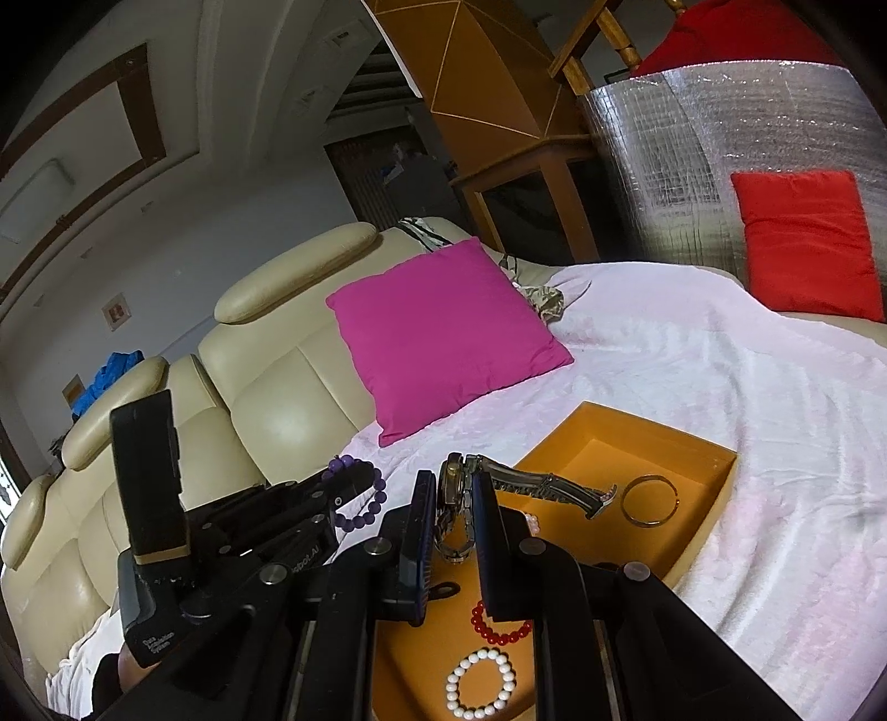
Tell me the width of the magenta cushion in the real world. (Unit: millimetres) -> 364
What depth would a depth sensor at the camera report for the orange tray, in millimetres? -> 385
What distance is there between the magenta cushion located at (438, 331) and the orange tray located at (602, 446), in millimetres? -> 367
